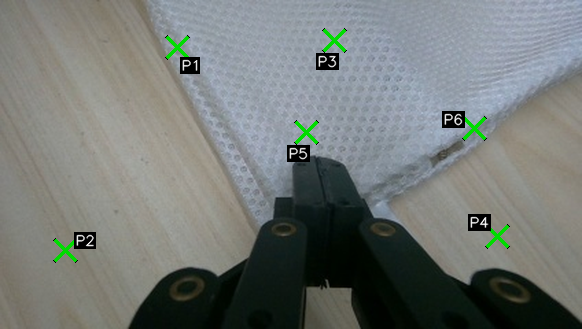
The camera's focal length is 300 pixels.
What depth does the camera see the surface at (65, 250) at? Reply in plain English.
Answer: The z-distance from the camera to the surface at (65, 250) is 10.9 cm.
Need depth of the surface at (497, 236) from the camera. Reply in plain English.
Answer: Along the camera's viewing axis, the surface at (497, 236) is 11.5 cm out.
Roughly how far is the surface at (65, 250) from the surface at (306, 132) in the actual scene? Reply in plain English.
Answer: The surface at (65, 250) and the surface at (306, 132) are 9.9 cm apart.
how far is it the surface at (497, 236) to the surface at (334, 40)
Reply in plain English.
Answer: The real-world distance between the surface at (497, 236) and the surface at (334, 40) is approximately 10.0 cm.
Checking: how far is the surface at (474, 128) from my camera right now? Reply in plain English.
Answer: The depth at the surface at (474, 128) is 12.0 cm.
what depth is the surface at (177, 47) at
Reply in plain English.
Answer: Seen from the camera, the surface at (177, 47) lies at a depth of 12.5 cm.
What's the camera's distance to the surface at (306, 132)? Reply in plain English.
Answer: The surface at (306, 132) is at a depth of 10.8 cm.
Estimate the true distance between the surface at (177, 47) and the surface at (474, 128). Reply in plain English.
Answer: From the surface at (177, 47) to the surface at (474, 128) it is 12.7 cm.
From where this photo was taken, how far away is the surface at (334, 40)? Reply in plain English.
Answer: The surface at (334, 40) sits 11.7 cm from the camera.
